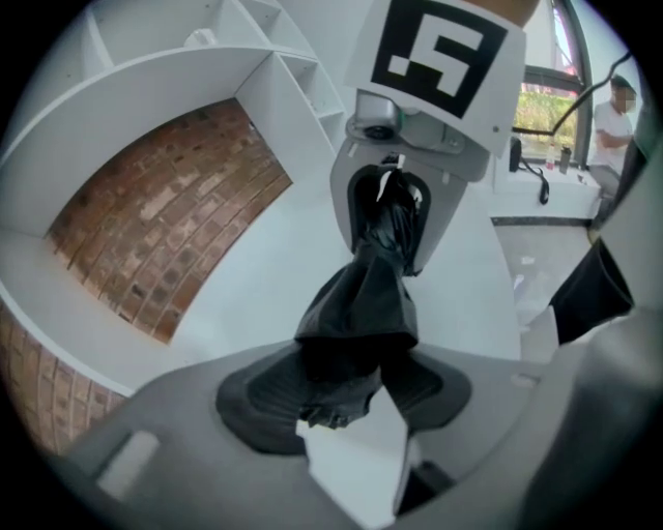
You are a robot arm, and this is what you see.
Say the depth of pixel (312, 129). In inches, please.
15.8 in
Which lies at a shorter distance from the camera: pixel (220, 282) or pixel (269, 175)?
Pixel (220, 282)
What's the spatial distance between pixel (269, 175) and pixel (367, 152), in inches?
25.2 in
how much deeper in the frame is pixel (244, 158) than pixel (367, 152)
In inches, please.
14.4 in
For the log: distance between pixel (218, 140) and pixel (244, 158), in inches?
4.8 in
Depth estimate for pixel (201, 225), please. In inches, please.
15.0 in
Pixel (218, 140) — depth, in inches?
14.8 in
